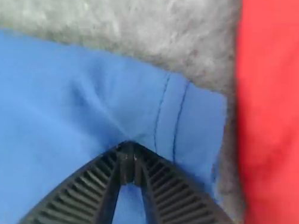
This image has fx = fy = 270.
(1) How far off is the red shirt seen at (291, 100) from whoever took this picture?
Solution: Looks like 11.1 centimeters.
(2) Work out how far the spot at (42, 37) is from the camera's viewpoint.
Solution: Maybe 12.2 centimeters.
(3) Can you estimate how far the red shirt seen at (291, 100) is from the spot at (104, 70)?
Solution: I'd say 8.0 centimeters.
(4) Report the depth value at the spot at (17, 29).
Solution: That's 12.1 centimeters.
(5) How far does the spot at (251, 36) lie from the point of view of this shot?
Solution: 11.6 centimeters, roughly.
(6) Say the depth of the spot at (295, 108).
Solution: Roughly 11.0 centimeters from the viewpoint.
(7) If you measured straight from the spot at (84, 24) to the spot at (251, 36) with a ruler, what would you get?
Solution: I'd say 7.4 centimeters.
(8) How far does the camera sit from the spot at (84, 24)?
Solution: I'd say 12.3 centimeters.
